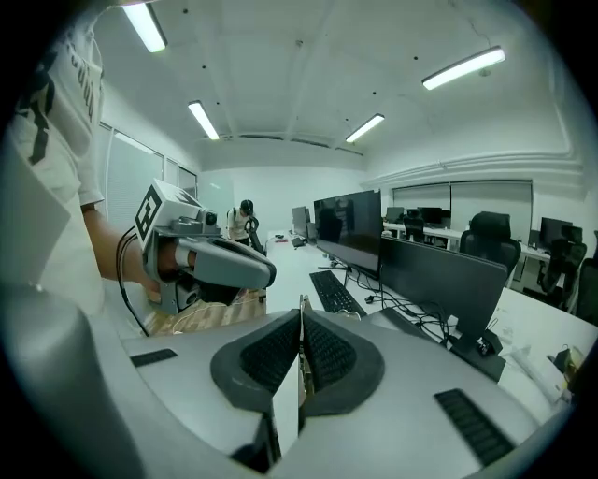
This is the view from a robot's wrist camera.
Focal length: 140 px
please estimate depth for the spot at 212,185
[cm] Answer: ~323.2 centimetres.
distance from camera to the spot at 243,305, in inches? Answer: ~67.2 inches.
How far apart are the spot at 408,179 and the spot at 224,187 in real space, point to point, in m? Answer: ~4.830 metres.
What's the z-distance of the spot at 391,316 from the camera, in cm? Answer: ~41.3 centimetres.
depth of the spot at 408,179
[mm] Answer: ~2996 millimetres.
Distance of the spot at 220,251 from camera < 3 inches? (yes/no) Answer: No.
